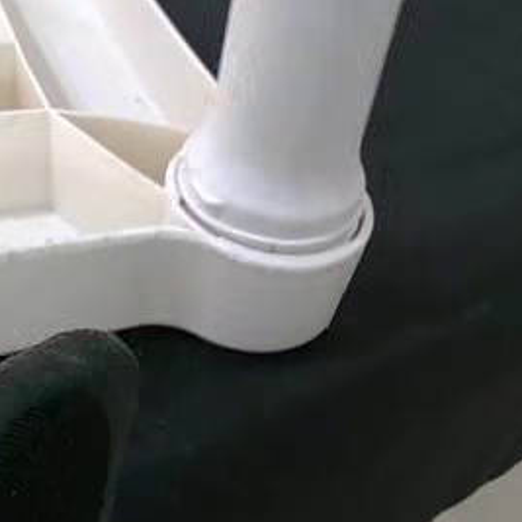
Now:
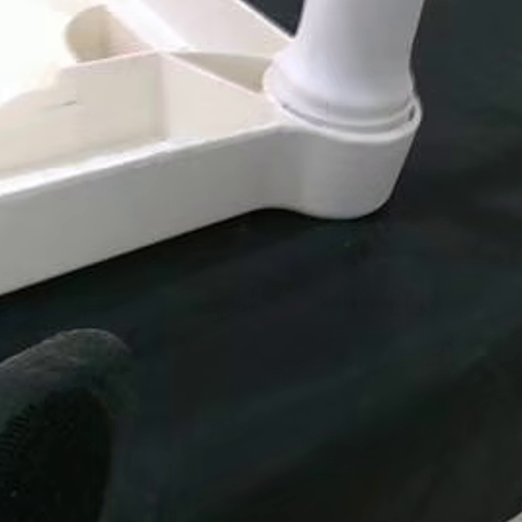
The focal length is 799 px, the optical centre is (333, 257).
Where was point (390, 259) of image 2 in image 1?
hidden
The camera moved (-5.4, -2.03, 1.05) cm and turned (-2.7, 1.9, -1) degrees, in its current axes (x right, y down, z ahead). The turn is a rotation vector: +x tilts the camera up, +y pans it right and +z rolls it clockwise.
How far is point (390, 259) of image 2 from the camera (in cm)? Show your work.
In image 1: hidden, so can't triangulate
Estimated depth ≈ 27.8 cm
